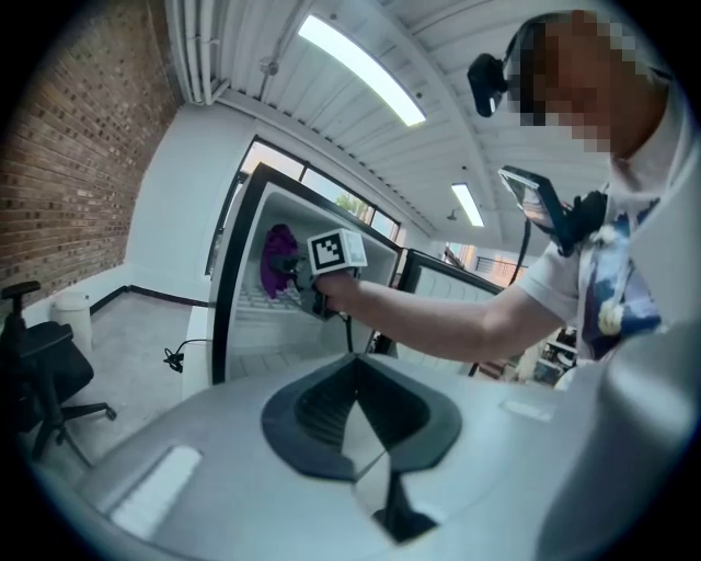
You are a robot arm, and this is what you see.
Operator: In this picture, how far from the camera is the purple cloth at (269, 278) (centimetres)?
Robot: 33.0 centimetres.
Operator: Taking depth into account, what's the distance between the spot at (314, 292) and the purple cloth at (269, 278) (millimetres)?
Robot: 114 millimetres.
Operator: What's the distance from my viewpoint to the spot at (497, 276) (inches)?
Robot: 137.7 inches.
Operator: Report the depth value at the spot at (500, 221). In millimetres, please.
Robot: 2311 millimetres.
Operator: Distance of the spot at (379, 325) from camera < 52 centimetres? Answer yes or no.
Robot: Yes.
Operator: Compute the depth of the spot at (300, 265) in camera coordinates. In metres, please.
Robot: 0.300 metres.
